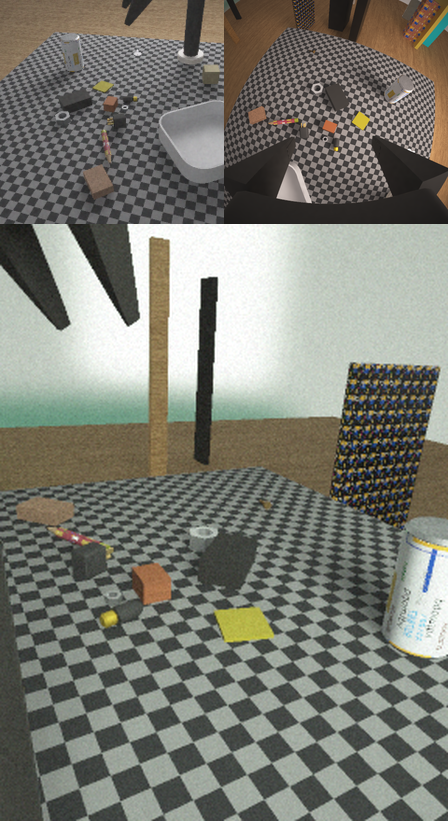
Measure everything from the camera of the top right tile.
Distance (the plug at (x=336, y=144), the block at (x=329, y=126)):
2.4in
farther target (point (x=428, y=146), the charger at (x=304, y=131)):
point (x=428, y=146)
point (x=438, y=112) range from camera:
49.4in
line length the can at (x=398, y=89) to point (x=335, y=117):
9.4in
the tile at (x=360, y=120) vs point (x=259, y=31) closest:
the tile at (x=360, y=120)
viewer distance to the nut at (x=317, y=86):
17.1in
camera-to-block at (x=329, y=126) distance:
15.1in
